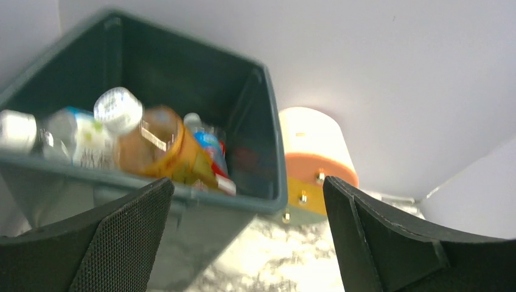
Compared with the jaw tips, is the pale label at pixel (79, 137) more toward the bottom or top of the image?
top
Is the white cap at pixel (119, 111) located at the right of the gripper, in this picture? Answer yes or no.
no
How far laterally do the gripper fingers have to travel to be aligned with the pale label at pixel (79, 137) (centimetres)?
14.5 cm left
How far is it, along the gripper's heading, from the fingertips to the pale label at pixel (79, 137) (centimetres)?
roughly 6.9 cm
